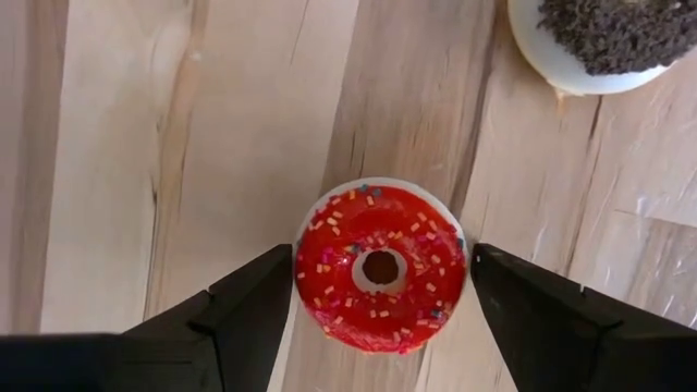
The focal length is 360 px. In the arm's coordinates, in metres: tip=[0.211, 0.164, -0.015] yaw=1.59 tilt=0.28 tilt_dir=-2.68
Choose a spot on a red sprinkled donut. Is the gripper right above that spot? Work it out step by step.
Red sprinkled donut: pixel (380, 267)
Where the gripper would land: (385, 257)
Error right in the picture ≈ -0.002 m
Error up in the picture ≈ -0.001 m
Picture right, in the arm's axes = (cos(yaw), sin(yaw)) = (cos(1.59), sin(1.59)) = (-0.019, 1.000)
Picture up, in the arm's axes = (-sin(yaw), cos(yaw)) = (-1.000, -0.019)
Move = error right * picture right + error up * picture up = -0.002 * (-0.019, 1.000) + (-0.001) * (-1.000, -0.019) = (0.001, -0.002) m
Goal = tip + move = (0.211, 0.164) + (0.001, -0.002) = (0.212, 0.162) m
Length of the move = sqrt(0.001^2 + (-0.002)^2) = 0.002 m
Lined up (within 0.02 m)? 0.002 < 0.02, so yes
